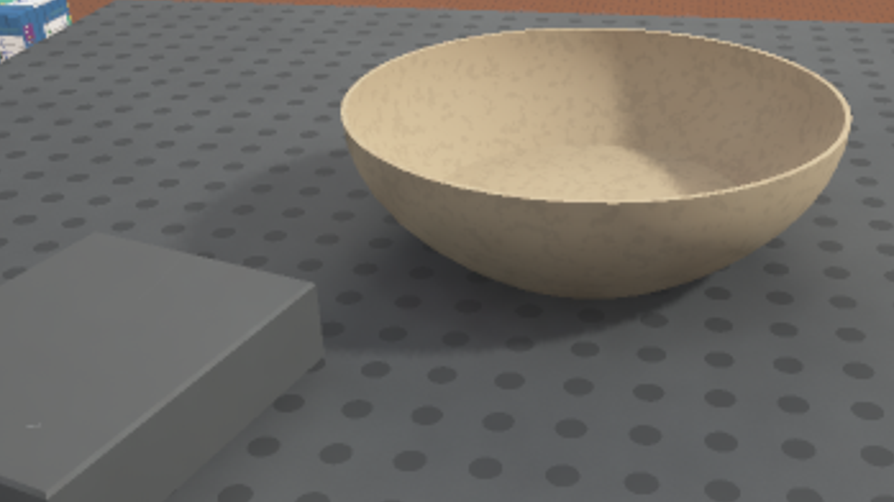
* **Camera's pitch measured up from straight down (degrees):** 63
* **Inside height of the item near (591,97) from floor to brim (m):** 0.03
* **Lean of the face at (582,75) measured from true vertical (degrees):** 25
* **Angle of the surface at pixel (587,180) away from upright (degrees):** 90
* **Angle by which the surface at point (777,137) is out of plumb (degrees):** 33
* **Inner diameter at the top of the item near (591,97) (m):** 0.13
